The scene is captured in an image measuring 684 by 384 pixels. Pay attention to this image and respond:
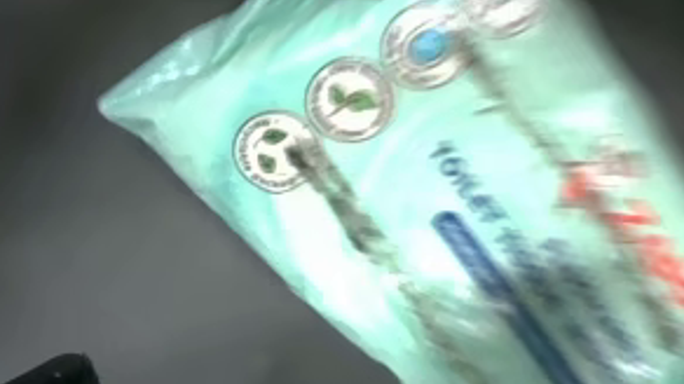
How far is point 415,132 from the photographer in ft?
0.425

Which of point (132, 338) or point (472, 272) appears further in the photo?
point (132, 338)

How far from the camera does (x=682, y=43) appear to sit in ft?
0.506

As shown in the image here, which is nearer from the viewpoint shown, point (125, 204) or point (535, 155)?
point (535, 155)

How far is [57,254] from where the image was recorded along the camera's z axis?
16.1 cm

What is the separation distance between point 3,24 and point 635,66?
125mm

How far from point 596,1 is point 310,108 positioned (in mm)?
68

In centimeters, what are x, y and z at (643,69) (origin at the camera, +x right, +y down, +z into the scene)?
(6.6, -2.7, 15.7)

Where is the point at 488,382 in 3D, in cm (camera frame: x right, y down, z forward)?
(2.8, 3.5, 14.2)

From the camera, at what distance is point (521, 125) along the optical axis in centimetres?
13.0

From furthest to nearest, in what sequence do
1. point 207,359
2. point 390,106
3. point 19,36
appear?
point 207,359 → point 19,36 → point 390,106

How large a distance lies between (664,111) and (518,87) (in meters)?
0.051

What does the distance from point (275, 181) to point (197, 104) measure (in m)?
0.018

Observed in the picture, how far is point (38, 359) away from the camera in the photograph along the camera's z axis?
0.545ft

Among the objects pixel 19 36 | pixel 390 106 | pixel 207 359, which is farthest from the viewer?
pixel 207 359

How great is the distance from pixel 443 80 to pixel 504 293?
41 millimetres

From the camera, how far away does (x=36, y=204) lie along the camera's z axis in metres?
0.158

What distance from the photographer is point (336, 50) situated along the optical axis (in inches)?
4.91

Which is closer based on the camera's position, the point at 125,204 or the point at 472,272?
the point at 472,272

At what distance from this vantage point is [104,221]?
159 millimetres

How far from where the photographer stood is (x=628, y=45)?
0.508 ft

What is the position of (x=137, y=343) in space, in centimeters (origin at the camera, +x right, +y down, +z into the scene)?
(-4.0, 3.0, 16.7)
